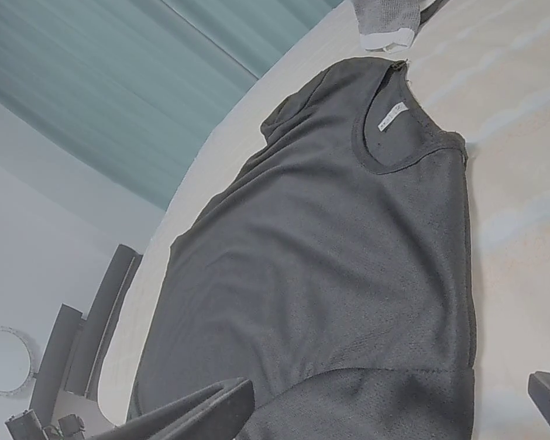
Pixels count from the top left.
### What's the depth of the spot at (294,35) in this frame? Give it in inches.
61.2 in

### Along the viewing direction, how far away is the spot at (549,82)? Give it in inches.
4.9 in

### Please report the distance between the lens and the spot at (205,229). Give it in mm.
576 mm

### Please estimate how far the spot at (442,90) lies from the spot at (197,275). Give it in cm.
42.3 cm

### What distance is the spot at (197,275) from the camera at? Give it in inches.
19.3 in

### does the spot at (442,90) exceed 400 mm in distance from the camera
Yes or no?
no

